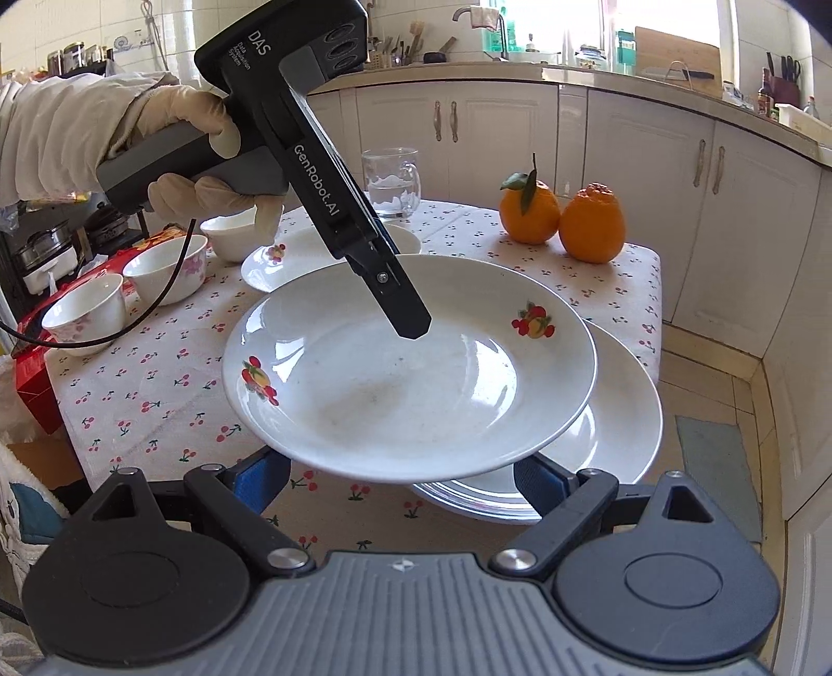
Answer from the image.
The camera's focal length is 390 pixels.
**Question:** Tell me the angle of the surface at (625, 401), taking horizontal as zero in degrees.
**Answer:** 42

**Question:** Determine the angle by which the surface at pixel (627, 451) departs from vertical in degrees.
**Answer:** 43

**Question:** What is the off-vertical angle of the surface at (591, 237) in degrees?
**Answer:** 1

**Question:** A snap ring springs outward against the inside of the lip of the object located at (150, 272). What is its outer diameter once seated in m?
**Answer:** 0.103

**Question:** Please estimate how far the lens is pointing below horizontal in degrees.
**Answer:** 36

